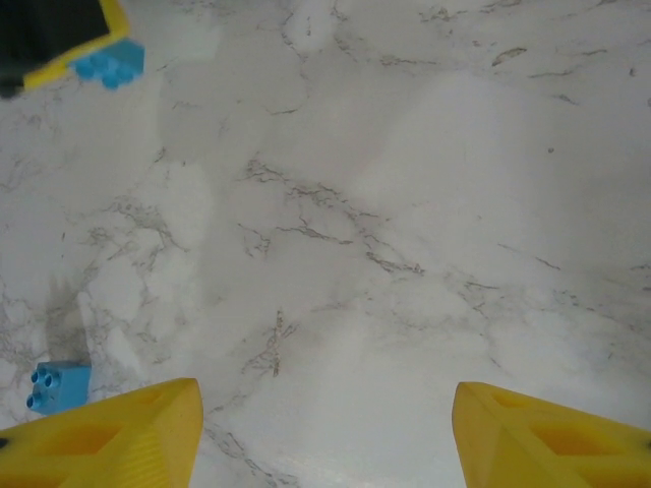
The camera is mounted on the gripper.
How far is the blue brick near (59,390) beyond where the jaws currently end, along the gripper axis? Roughly is fine.
roughly 12 cm

Test item: indicate whether the blue brick near (59,390) is located left or right of the gripper.
left

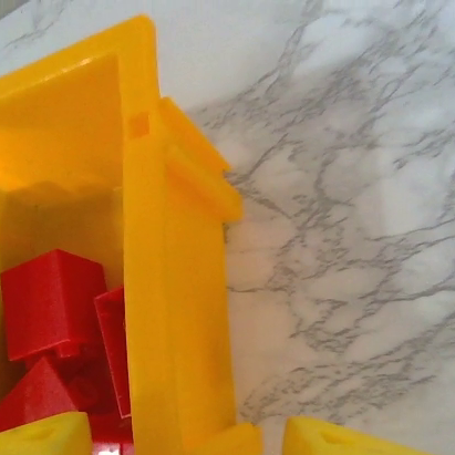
How far is the red lego near (50,290) beyond where the jaws currently end, along the gripper axis? Roughly is fine.
roughly 8 cm

Test item: indicate whether the red lego near (50,290) is located left or right of the gripper.
left

